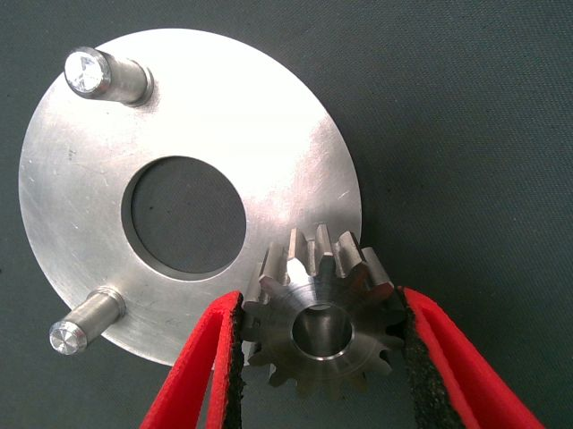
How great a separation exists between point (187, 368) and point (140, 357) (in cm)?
10.1

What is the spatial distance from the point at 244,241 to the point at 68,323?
6.7 cm

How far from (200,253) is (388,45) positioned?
103 millimetres

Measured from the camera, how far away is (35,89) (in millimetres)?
129

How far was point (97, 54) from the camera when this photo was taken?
9.5 centimetres

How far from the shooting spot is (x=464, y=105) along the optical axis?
118mm

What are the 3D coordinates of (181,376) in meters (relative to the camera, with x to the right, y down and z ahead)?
(-0.021, 0.031, 0.068)

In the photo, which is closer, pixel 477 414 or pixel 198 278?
pixel 477 414

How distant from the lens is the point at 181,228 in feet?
0.452

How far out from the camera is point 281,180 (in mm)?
124

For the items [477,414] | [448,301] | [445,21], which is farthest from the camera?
[448,301]

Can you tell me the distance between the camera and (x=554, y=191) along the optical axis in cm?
12.3

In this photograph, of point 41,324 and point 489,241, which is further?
point 41,324

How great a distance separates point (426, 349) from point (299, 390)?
0.036m

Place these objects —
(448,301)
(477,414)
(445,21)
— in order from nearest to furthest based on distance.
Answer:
(477,414) < (445,21) < (448,301)

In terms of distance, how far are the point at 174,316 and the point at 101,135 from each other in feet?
0.248

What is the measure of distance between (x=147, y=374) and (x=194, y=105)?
12.1 centimetres

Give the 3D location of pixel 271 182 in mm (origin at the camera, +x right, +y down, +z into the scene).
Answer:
(-6, -14, 124)

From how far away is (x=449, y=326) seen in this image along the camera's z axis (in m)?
0.077

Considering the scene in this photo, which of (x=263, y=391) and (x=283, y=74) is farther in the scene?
(x=263, y=391)

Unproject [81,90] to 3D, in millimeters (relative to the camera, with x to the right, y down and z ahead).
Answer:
(-58, -37, 96)

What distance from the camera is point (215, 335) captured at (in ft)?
0.275

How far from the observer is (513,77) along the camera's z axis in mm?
115
